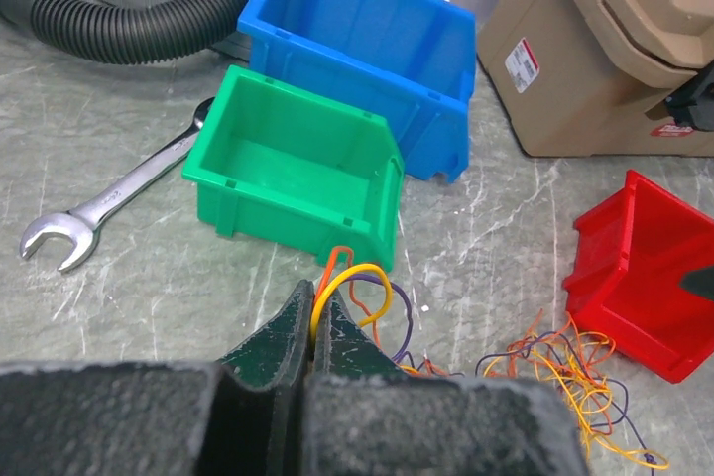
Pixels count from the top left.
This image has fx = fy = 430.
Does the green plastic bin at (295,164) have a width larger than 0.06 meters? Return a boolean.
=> true
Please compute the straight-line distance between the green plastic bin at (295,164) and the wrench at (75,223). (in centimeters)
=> roughly 19.7 centimeters
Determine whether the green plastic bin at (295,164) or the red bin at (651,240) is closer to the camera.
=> the green plastic bin
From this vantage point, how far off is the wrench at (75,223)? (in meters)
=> roughly 0.333 meters
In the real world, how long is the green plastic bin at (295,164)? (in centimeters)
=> roughly 18.3 centimeters
